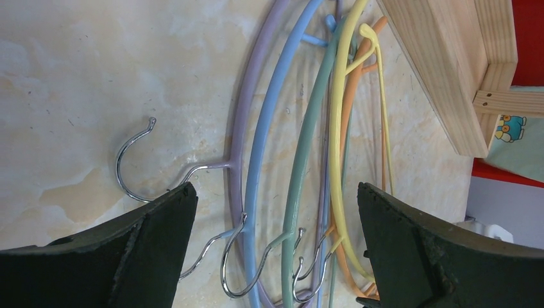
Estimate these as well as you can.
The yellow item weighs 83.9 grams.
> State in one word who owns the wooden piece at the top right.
Unknown
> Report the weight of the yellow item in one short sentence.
The yellow item weighs 83.9 grams.
> Give me the range from the camera to the hooks @ (292,192).
Somewhere near 8.9 inches.
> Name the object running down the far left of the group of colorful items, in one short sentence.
It is a purple clothes hanger with a metal hook.
> Could you check which is nearer to the camera, the surface at (452,270) or the surface at (396,165)?
It's the surface at (452,270).
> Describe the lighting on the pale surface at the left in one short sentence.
The surface is brightly lit, with a soft glare on it.
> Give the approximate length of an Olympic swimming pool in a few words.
About 50 meters
